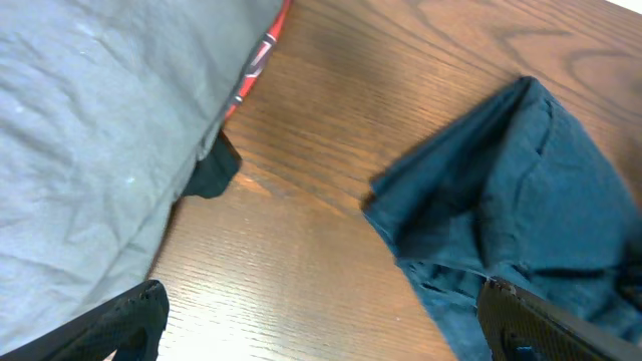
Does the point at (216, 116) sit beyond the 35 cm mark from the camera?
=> no
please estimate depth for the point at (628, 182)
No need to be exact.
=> 38 cm
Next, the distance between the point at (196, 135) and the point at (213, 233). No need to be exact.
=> 9 cm
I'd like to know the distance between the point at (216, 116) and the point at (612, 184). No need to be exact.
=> 42 cm
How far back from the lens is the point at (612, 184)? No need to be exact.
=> 36 cm
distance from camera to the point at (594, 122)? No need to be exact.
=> 38 cm
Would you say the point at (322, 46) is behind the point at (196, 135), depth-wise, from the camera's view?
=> yes
